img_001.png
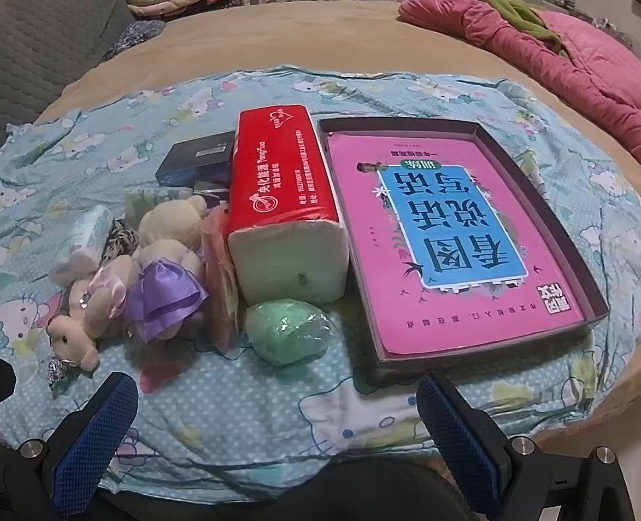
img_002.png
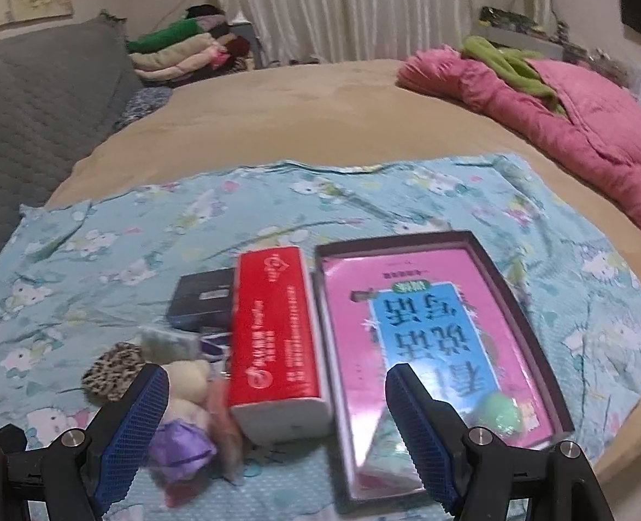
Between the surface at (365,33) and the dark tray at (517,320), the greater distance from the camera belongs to the surface at (365,33).
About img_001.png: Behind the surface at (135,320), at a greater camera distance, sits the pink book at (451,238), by 10.7 cm.
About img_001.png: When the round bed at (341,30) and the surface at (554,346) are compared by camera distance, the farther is the round bed at (341,30).
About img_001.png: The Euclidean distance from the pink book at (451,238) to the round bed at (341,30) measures 89.0 cm.
